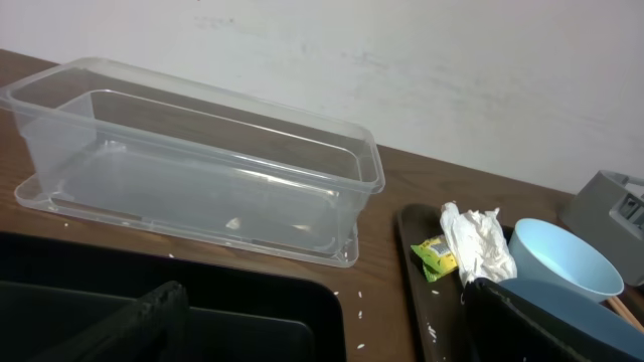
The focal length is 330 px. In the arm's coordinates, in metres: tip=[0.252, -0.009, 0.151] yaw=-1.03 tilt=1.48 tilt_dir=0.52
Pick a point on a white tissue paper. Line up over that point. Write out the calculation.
White tissue paper: at (473, 230)
Where the gripper would land: below the picture
Offset right in the picture ≈ 0.207 m
Offset up in the picture ≈ 0.222 m
Picture right, in the arm's axes = (cos(yaw), sin(yaw)) = (cos(-1.03), sin(-1.03)) = (0.515, -0.857)
Picture up, in the arm's axes = (-sin(yaw), cos(yaw)) = (0.857, 0.515)
Move = offset right * picture right + offset up * picture up = 0.207 * (0.515, -0.857) + 0.222 * (0.857, 0.515) = (0.297, -0.063) m
New position = tip + move = (0.252, -0.009) + (0.297, -0.063) = (0.549, -0.072) m
Distance to move = sqrt(0.297^2 + (-0.063)^2) = 0.304 m
Lined up before the move (within 0.02 m)? 0.304 >= 0.02, so no
